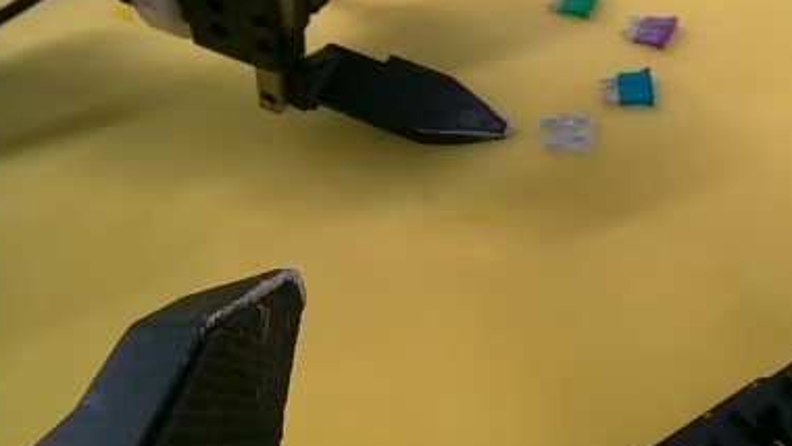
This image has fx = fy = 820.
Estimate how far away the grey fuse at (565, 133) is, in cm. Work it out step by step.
Physical span ≈ 1.8 cm
Edges: (542, 133), (595, 133)
Span in pixels = 595 − 542 = 53 px
Distance from the camera = focal length × physical span / span in pixels = 820 × 1.8 / 53 = 27.8 cm
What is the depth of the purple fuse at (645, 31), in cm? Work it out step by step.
Physical span ≈ 2.0 cm
Edges: (624, 29), (674, 34)
Span in pixels = √((674 − 624)² + (34 − 29)²) = 50 px
Distance from the camera = focal length × physical span / span in pixels = 820 × 2.0 / 50 = 32.8 cm
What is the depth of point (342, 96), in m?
0.28
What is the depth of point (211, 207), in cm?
26.1
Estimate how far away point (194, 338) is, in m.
0.07
